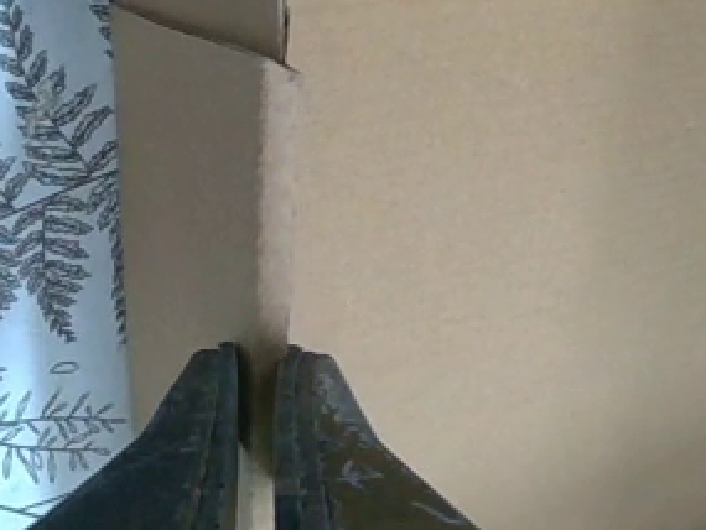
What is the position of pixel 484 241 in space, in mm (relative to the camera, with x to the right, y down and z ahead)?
(29, -5, 240)

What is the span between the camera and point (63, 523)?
0.272 ft

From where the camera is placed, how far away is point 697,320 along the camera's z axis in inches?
11.92

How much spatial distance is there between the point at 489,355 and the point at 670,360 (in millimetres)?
73

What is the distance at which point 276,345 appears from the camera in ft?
0.465

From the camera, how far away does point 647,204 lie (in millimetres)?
272

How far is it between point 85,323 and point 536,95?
0.110m

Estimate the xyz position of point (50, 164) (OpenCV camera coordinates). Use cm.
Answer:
(-5.1, -1.7, 17.8)

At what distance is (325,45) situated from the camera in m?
0.196

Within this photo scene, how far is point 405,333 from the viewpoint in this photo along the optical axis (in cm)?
23.5

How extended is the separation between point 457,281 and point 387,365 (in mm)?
25

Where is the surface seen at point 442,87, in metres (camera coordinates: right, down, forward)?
(0.018, -0.036, 0.218)

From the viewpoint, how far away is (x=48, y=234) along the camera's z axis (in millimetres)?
181

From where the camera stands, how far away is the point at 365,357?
229mm

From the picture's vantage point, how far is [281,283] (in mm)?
140

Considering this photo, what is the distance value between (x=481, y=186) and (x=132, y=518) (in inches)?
6.35

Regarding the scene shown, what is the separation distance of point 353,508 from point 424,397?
159 millimetres
